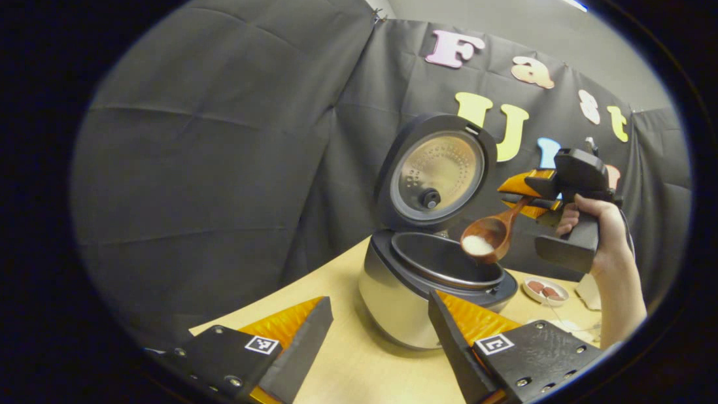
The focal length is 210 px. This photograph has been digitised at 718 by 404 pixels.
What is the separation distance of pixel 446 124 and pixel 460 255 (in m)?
0.305

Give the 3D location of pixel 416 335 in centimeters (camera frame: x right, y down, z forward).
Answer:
(7.1, 20.6, 22.0)

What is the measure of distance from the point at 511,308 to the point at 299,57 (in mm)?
1242

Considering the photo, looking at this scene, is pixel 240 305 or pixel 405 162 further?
pixel 240 305

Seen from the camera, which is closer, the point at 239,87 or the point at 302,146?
the point at 239,87

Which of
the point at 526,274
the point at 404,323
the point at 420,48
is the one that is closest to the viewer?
the point at 404,323

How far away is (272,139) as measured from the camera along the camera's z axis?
0.691 meters

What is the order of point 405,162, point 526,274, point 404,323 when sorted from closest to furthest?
point 404,323
point 405,162
point 526,274

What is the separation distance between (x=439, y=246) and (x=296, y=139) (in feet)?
2.226

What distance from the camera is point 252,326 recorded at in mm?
88

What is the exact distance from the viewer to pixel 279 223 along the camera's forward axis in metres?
0.806

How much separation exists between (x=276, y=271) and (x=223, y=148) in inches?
23.91

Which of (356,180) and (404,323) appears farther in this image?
(356,180)

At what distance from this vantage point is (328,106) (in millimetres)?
855

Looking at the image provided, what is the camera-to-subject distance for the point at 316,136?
2.801 feet

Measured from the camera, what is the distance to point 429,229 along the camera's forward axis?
1.464 feet

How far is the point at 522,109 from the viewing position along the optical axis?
0.656 metres

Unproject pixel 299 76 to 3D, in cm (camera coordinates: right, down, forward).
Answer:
(-25.8, -56.6, 67.9)

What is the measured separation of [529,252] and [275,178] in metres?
1.158

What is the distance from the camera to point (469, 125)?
31.1 cm

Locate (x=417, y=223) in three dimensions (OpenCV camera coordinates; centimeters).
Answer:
(12.2, 5.3, 42.5)

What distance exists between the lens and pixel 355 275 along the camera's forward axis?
44.6cm

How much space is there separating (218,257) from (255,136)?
0.498m
